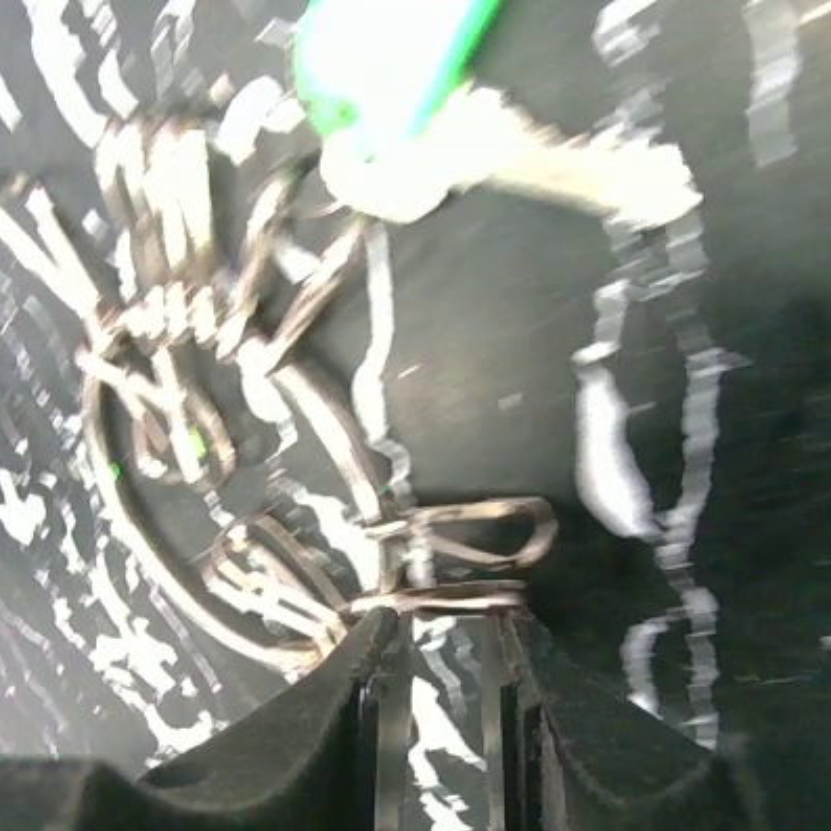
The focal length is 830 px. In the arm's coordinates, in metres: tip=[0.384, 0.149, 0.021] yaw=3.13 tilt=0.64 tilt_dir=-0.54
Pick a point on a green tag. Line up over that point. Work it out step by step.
Green tag: pixel (377, 63)
Going straight down, the gripper lands at: (444, 581)
Offset right in the image ≈ -0.009 m
Offset up in the image ≈ 0.085 m
Image right, in the arm's axes = (cos(yaw), sin(yaw)) = (cos(3.13), sin(3.13)) = (-1.000, 0.012)
Image up, in the arm's axes = (-sin(yaw), cos(yaw)) = (-0.012, -1.000)
Move = offset right × image right + offset up × image up = -0.009 × (-1.000, 0.012) + 0.085 × (-0.012, -1.000) = (0.008, -0.085) m
New position = tip + move = (0.384, 0.149) + (0.008, -0.085) = (0.392, 0.064) m
Length of the move = √(0.008² + (-0.085)²) = 0.085 m
Lined up before moving (within 0.02 m)? 0.085 ≥ 0.02, so no
